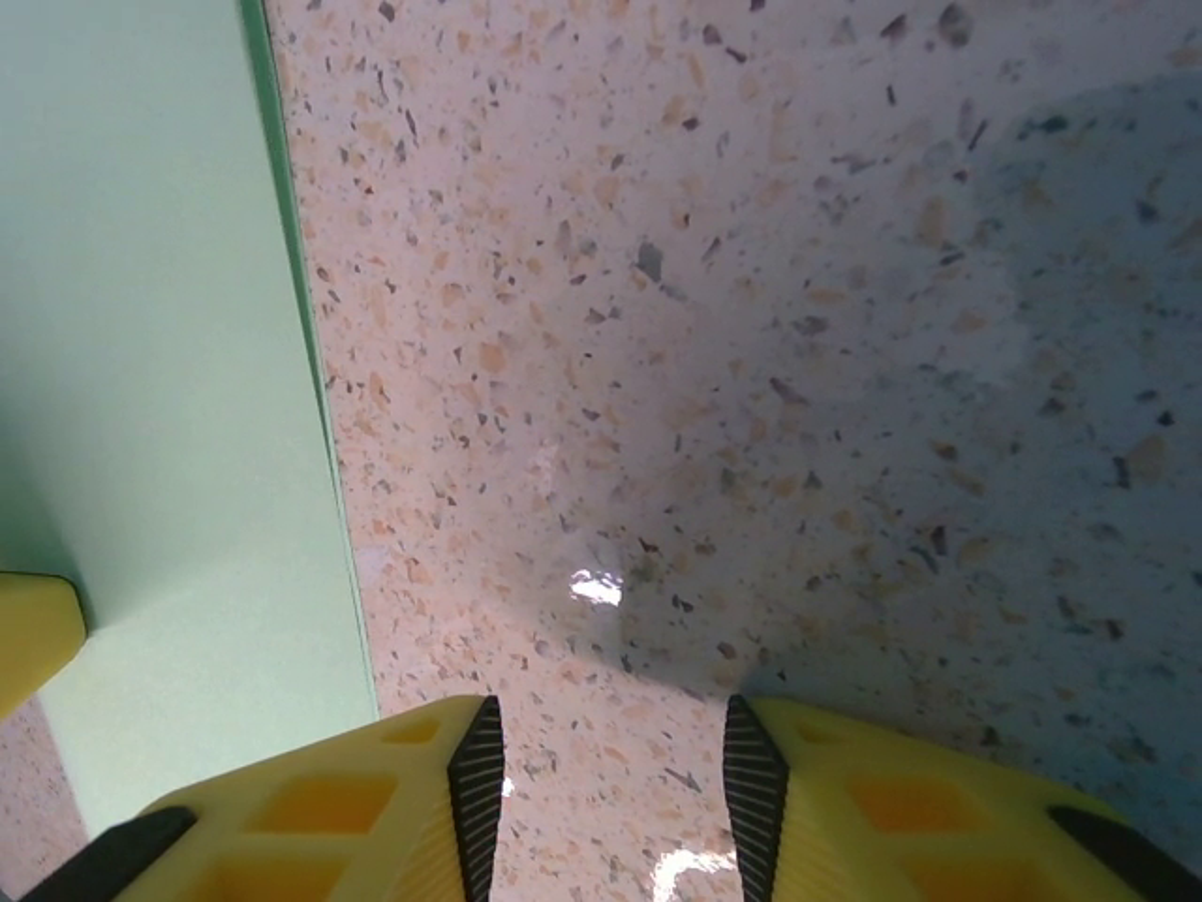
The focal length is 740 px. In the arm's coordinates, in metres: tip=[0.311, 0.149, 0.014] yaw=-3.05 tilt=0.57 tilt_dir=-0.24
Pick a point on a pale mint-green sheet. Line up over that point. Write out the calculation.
Pale mint-green sheet: at (169, 480)
Where the gripper would land: (646, 698)
Gap right in the image ≈ -0.110 m
Gap up in the image ≈ 0.014 m
Image right, in the arm's axes = (cos(yaw), sin(yaw)) = (cos(-3.05), sin(-3.05)) = (-0.996, -0.091)
Image up, in the arm's axes = (-sin(yaw), cos(yaw)) = (0.091, -0.996)
Move = gap right × image right + gap up × image up = -0.110 × (-0.996, -0.091) + 0.014 × (0.091, -0.996) = (0.111, -0.004) m
Target = tip + move = (0.311, 0.149) + (0.111, -0.004) = (0.422, 0.145) m
Distance to move = √(0.111² + (-0.004)²) = 0.111 m
Already lined up (within 0.02 m)? 0.111 ≥ 0.02, so no
